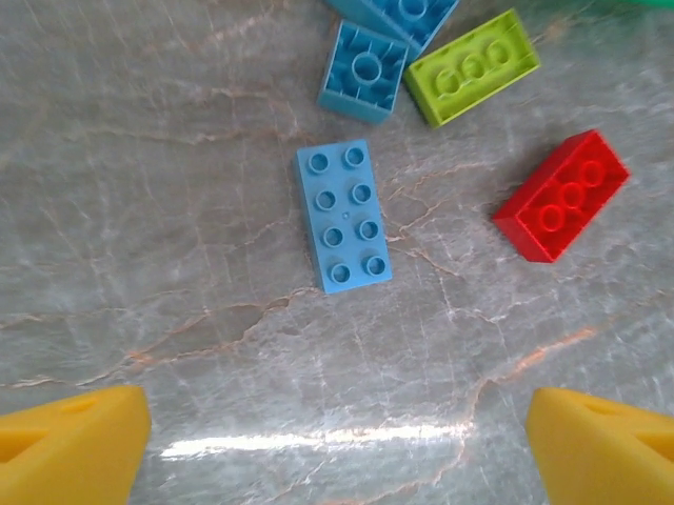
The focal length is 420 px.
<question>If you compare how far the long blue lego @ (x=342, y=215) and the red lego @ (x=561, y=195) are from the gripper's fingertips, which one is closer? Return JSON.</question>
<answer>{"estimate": "long blue lego"}</answer>
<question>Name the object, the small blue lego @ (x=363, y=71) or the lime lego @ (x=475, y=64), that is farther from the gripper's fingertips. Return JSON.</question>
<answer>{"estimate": "lime lego"}</answer>
